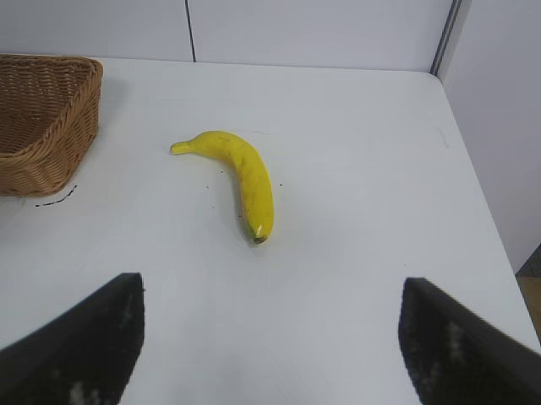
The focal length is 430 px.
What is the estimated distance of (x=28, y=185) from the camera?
0.467 meters

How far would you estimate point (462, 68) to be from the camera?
0.635 m

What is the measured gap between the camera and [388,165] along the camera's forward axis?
53.4 centimetres

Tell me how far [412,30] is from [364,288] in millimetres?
423

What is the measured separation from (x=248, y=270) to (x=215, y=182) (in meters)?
0.133

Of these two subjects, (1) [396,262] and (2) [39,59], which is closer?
(1) [396,262]

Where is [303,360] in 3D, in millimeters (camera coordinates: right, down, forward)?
(26, 140, 362)

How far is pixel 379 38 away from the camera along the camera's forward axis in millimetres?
659

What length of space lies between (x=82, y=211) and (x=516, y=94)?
2.039 feet

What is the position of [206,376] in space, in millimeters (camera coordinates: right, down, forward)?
(-54, 149, 353)

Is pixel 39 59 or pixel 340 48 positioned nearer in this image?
pixel 39 59

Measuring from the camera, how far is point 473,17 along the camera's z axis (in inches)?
22.91

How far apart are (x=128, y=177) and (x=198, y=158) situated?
3.40 inches

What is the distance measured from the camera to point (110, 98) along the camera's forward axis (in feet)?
2.074

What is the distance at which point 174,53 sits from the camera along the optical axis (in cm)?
69.7

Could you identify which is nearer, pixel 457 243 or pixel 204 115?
pixel 457 243

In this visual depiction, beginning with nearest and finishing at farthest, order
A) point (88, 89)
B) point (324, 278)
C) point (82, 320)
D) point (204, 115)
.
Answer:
point (82, 320) → point (324, 278) → point (88, 89) → point (204, 115)

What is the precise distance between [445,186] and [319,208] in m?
0.154

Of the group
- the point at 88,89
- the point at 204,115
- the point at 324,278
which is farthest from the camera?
the point at 204,115

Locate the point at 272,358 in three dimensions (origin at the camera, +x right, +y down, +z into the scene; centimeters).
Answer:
(0.0, 13.8, 36.4)

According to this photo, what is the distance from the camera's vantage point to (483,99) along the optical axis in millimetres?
666

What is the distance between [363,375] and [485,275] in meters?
0.164

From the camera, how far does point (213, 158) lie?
1.777ft
